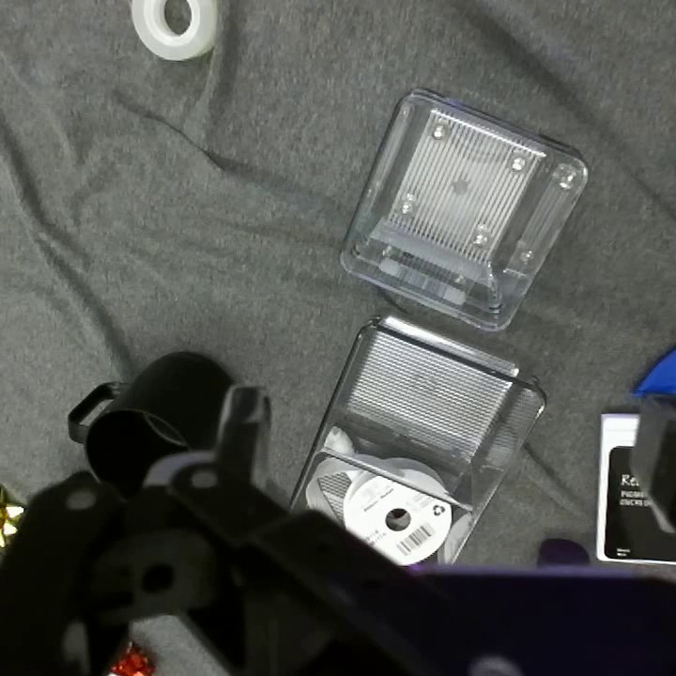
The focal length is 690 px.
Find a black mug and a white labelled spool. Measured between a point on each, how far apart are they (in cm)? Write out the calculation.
Black mug: at (157, 421), depth ≈ 45.4 cm
White labelled spool: at (177, 48), depth ≈ 43.9 cm
Offset in the image plane ≈ 24.0 cm
Depth offset = 45.4 - 43.9 = 1.5 cm
Straight-line distance = √(offset in the image plane² + depth offset²) = √(24.0² + 1.5²) = 24.0 cm
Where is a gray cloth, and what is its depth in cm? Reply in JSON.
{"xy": [78, 200], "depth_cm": 51.5}
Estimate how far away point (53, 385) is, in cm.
59.5
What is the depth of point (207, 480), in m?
0.114
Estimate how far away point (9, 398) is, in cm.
61.2
